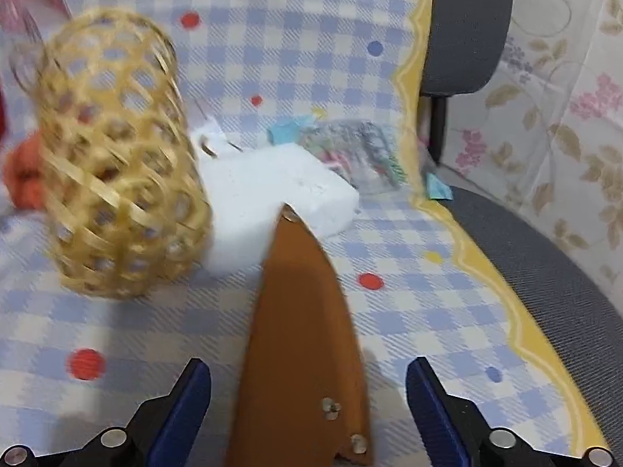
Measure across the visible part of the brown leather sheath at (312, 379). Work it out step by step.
Real size ≈ 4.9 cm
Endpoints: (241, 367), (368, 390)
Size in pixels = √((368 − 241)² + (390 − 367)²) = 129 px
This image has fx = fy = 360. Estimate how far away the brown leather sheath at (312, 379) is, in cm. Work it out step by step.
Depth = focal length × real size / size in pixels = 360 × 4.9 / 129 = 13.7 cm
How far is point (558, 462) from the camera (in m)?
0.065
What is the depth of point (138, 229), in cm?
10.9
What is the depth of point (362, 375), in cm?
14.0
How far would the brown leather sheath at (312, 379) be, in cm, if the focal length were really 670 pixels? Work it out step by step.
Depth = focal length × real size / size in pixels = 670 × 4.9 / 129 = 25.4 cm
